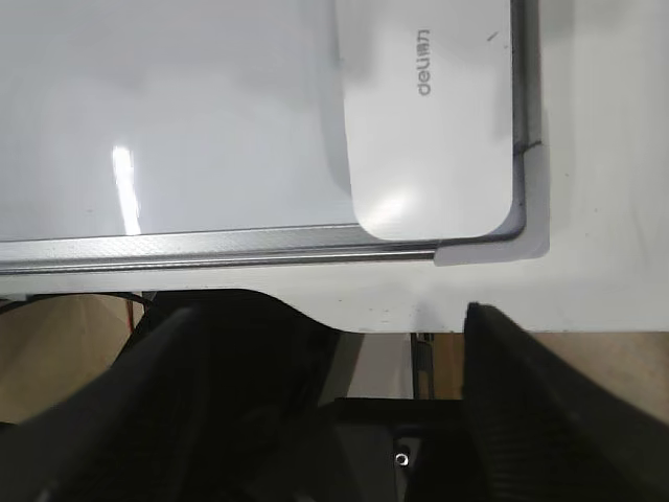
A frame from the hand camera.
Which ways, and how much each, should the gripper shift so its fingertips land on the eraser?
4 centimetres right, 3 centimetres up, 9 centimetres forward

